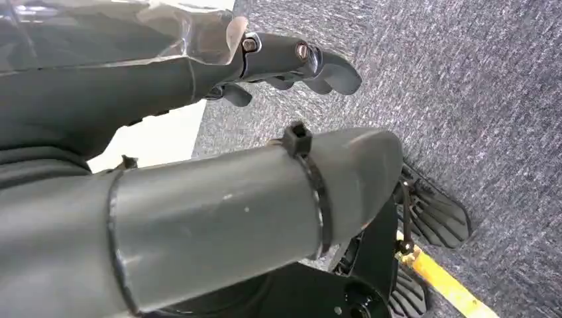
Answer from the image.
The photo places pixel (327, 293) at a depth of 23.7 centimeters.
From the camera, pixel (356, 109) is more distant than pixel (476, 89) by 17.8 centimeters.
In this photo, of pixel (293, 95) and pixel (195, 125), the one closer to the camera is pixel (293, 95).
